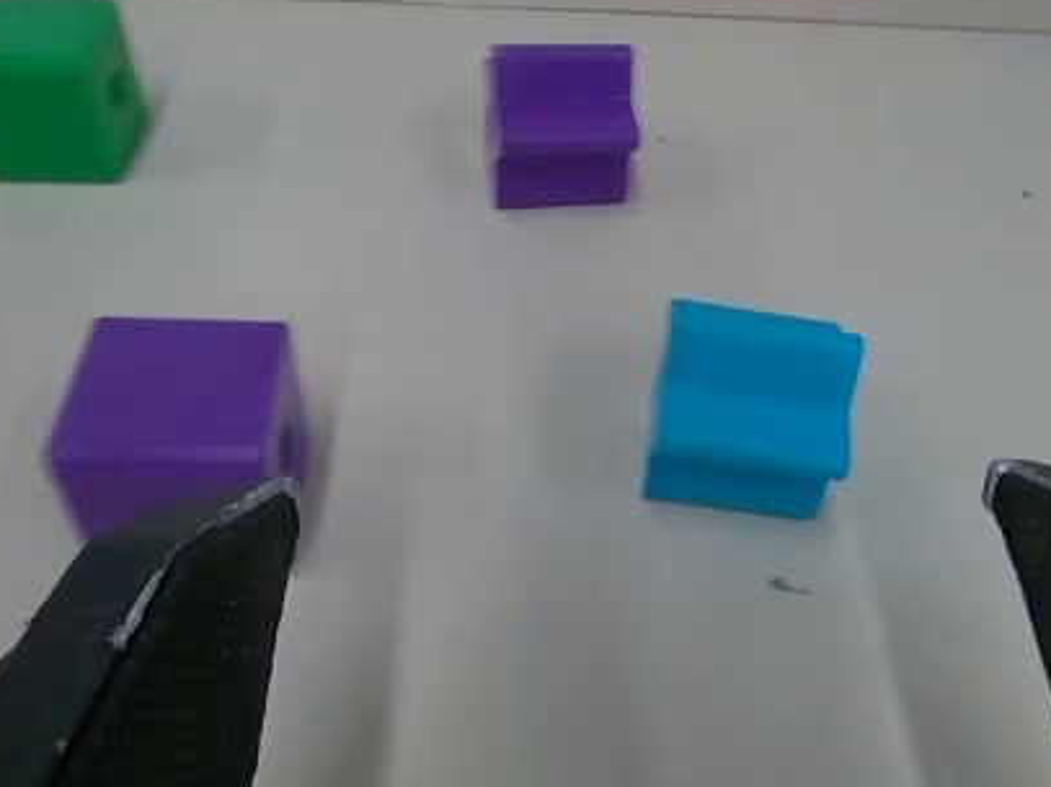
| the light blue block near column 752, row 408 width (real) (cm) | 3.1 |
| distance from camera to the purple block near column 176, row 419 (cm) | 14.1 |
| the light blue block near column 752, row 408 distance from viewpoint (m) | 0.161 |
